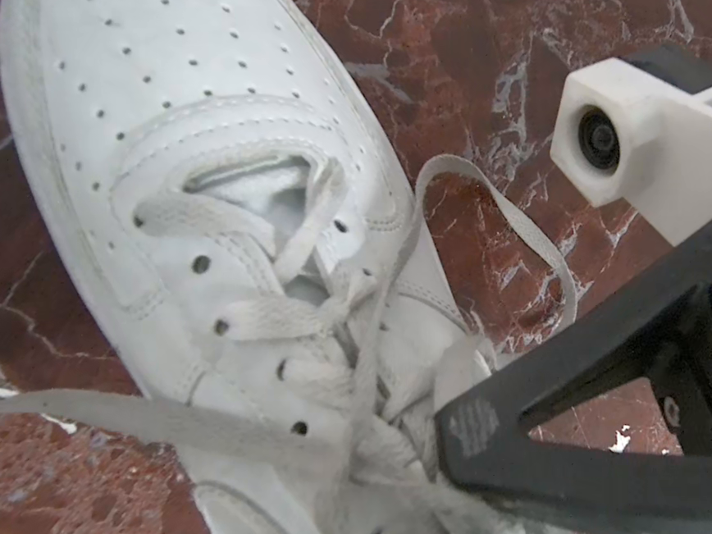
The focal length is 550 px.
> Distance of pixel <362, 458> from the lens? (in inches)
4.3
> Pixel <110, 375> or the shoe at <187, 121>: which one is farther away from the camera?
pixel <110, 375>
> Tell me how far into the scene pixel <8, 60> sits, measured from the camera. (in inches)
6.1
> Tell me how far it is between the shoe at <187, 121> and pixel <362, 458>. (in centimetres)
7.9
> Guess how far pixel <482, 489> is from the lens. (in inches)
3.8
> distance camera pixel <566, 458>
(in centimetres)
9.3
